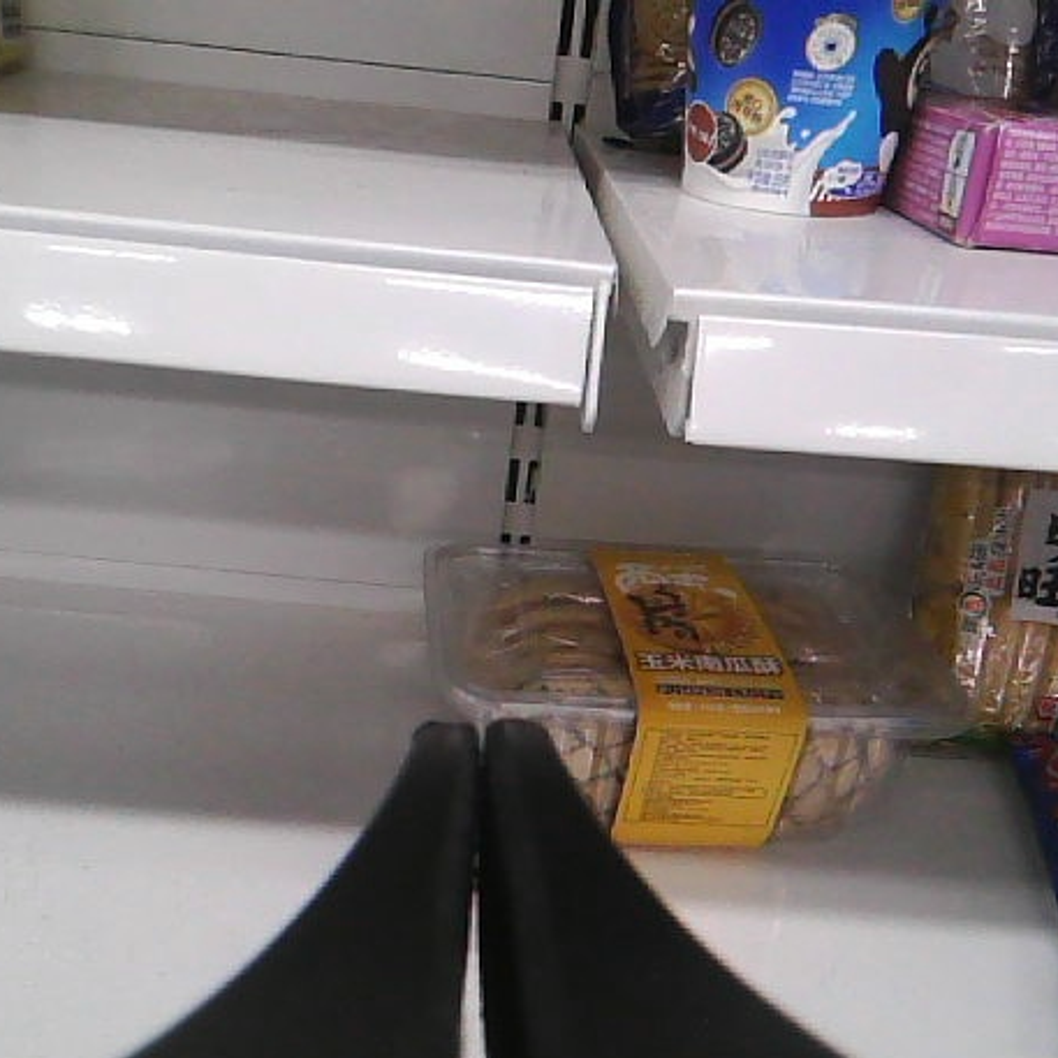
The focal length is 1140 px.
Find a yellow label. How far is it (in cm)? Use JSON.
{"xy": [721, 704], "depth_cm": 48.5}
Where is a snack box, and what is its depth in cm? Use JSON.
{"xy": [992, 174], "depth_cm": 32.8}
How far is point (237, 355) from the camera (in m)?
0.277
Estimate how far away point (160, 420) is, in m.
0.666
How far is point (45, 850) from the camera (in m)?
0.501
